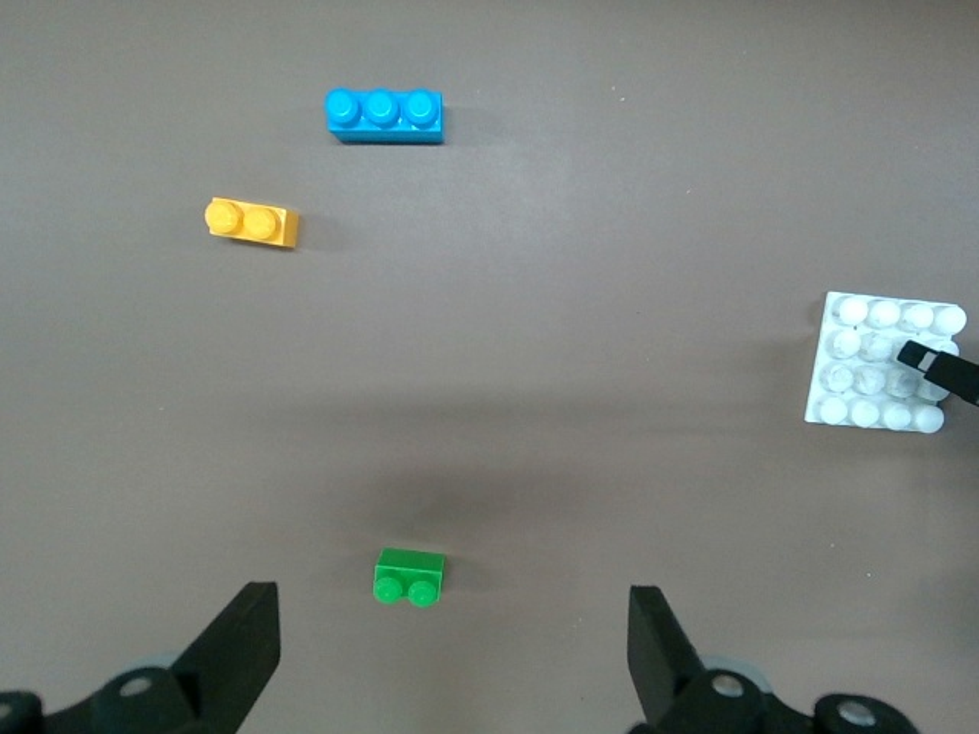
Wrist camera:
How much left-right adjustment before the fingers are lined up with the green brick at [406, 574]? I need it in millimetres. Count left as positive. 74
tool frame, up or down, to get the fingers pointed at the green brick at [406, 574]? down
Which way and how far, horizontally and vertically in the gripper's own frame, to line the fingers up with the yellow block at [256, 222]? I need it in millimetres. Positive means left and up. (186, 158)
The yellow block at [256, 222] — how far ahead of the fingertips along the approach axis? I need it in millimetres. 335
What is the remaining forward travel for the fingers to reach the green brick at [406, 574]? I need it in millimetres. 382
